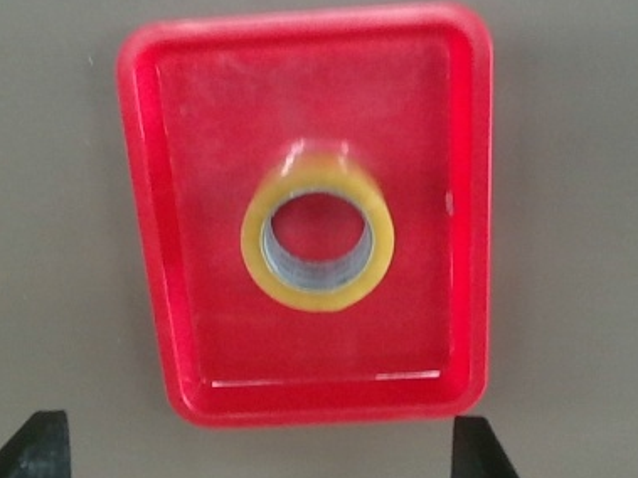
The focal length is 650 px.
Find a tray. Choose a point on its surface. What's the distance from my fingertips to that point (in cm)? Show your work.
Where the fingertips would meet: at (267, 431), depth ≈ 16.4 cm
Tray: at (425, 125), depth ≈ 49.9 cm
Ahead = object depth − fingertip depth = 49.9 − 16.4 = 33.5 cm
Right of the fingertips ≈ 9.8 cm
Down from the fingertips ≈ -11.3 cm
Total distance = √(ahead² + right² + down²) = √(33.5² + 9.8² + (-11.3)²) = 36.7 cm
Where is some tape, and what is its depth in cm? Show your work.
Pixel: (317, 297)
Edges: (265, 292), (370, 178)
Size in pixels = √((370 − 265)² + (292 − 178)²) = 155 px
Actual size ≈ 11.6 cm
Distance from the camera = focal length × actual size / size in pixels = 650 × 11.6 / 155 = 48.6 cm
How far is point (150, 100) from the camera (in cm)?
48.5
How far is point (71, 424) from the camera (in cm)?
59.0
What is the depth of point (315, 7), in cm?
47.4
